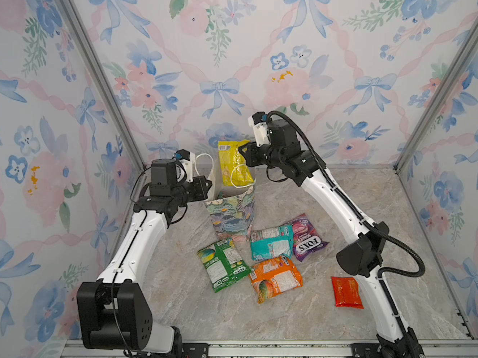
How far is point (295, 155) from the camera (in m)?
0.664
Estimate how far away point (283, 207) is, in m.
1.091
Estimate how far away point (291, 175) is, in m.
0.644
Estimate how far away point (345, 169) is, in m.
1.234
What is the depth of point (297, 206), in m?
1.096
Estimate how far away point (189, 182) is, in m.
0.741
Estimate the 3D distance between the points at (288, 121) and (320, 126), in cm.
53.0
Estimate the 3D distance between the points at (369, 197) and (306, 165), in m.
0.619
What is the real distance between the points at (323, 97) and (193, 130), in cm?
53.7
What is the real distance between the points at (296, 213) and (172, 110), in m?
0.632
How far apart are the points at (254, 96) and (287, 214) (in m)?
0.470
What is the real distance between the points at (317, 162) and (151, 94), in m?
0.716
